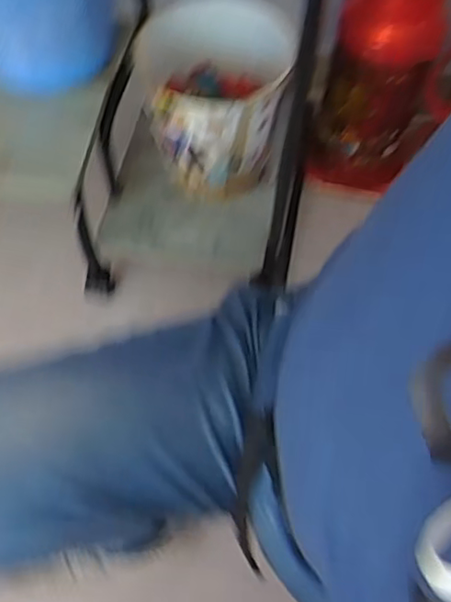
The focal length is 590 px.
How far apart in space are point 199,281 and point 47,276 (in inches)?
12.11

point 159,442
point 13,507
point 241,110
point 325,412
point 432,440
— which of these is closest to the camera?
point 432,440

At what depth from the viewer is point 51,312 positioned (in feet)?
3.40

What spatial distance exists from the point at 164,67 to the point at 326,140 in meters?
0.30

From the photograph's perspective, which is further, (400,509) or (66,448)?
(66,448)

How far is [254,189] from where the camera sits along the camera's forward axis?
0.92m

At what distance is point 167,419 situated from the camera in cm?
48.6

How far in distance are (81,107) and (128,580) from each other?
2.124ft

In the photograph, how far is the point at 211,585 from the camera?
85.4cm

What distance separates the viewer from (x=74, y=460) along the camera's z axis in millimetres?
445

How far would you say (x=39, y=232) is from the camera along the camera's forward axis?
3.338 feet

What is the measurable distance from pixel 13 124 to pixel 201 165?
0.846ft

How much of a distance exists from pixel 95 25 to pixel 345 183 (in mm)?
486

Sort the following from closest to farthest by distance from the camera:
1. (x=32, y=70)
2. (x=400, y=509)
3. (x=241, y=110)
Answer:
(x=400, y=509), (x=241, y=110), (x=32, y=70)

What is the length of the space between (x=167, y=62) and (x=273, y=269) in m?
0.34

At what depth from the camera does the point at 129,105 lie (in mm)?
871

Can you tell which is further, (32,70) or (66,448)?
(32,70)

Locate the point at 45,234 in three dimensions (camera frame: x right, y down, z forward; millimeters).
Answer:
(-313, -116, 1022)

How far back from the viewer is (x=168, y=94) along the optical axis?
729mm

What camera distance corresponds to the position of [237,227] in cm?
90.4

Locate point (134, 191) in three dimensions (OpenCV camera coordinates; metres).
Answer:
(-0.143, -0.172, 0.923)

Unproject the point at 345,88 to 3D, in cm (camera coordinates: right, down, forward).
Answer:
(18.6, -32.9, 91.0)

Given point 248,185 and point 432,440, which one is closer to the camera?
point 432,440
